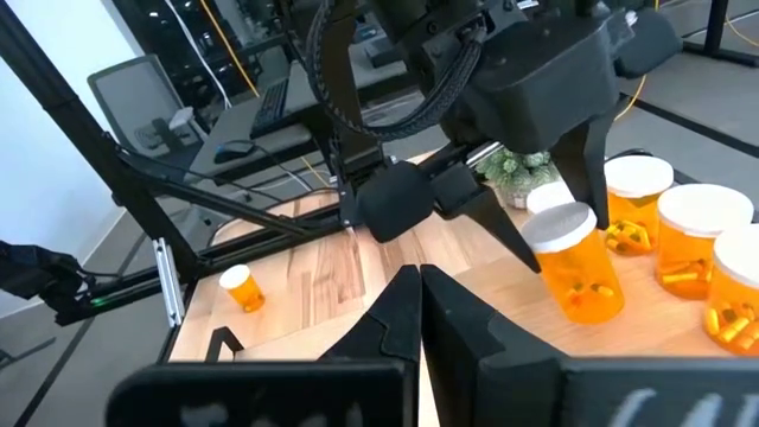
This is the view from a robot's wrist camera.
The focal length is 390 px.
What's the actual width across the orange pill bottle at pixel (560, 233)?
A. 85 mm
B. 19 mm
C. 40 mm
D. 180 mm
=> C.
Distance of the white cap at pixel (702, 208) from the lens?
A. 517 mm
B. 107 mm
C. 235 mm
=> C.
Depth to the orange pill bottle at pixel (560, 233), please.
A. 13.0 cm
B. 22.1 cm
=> B.
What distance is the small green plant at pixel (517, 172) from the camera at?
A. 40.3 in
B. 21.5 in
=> B.
